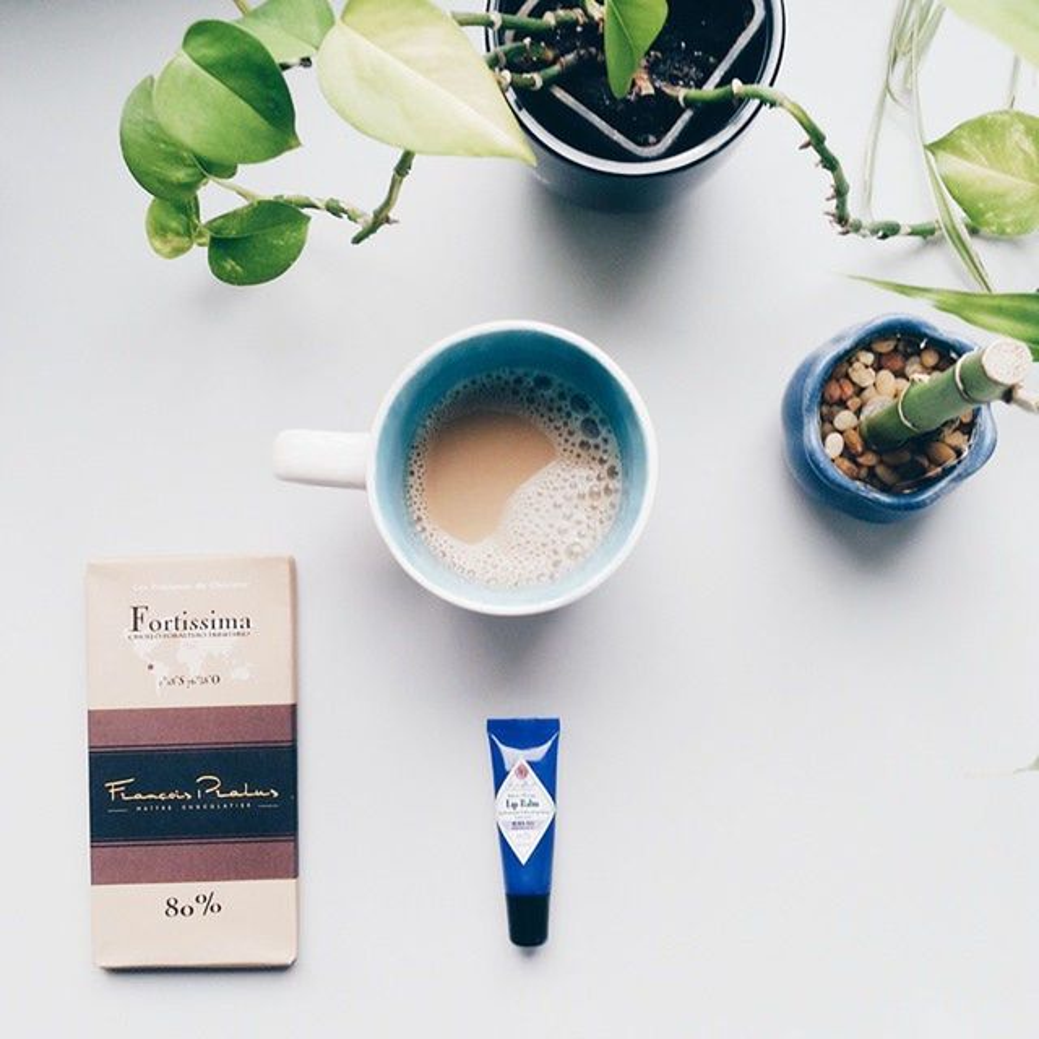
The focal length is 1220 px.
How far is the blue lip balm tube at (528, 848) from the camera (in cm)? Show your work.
Endpoints: (523, 718), (523, 949)
True size: about 12.5 cm
Apparent size = 949 - 718 = 231 px
Distance from the camera = focal length * true size / apparent size = 1220 * 12.5 / 231 = 66.0 cm
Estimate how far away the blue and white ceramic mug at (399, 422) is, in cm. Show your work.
Endpoints: (273, 468), (657, 468)
True size: about 18.2 cm
Apparent size = 657 - 273 = 384 px
Distance from the camera = focal length * true size / apparent size = 1220 * 18.2 / 384 = 57.8 cm
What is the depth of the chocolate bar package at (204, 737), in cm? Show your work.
Endpoints: (192, 558), (197, 969)
True size: about 22.6 cm
Apparent size = sqrt((197 - 192)^2 + (969 - 558)^2) = 411 px
Distance from the camera = focal length * true size / apparent size = 1220 * 22.6 / 411 = 67.1 cm
